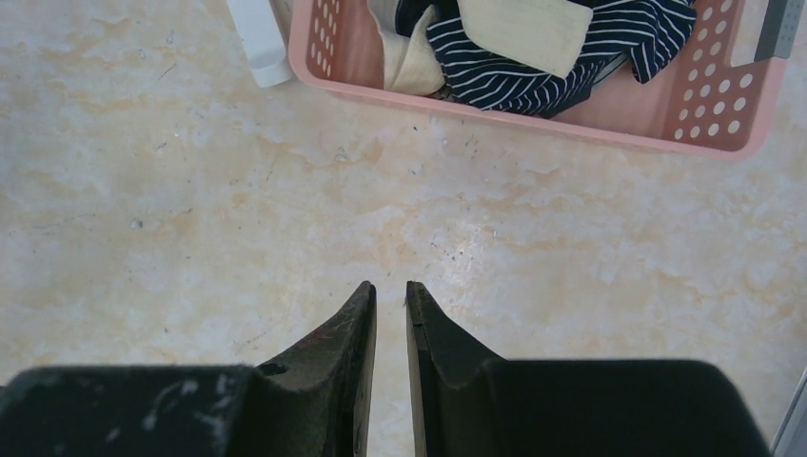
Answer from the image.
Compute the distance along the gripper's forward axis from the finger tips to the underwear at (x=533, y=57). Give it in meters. 0.134 meters
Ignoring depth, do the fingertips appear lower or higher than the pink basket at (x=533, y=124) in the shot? lower
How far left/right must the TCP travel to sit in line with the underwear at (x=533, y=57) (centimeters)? right by 7.4 centimeters
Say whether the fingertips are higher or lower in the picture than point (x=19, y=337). higher
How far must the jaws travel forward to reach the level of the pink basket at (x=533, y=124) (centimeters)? 12.8 centimeters
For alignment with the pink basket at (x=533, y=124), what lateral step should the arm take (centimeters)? right by 8.2 centimeters
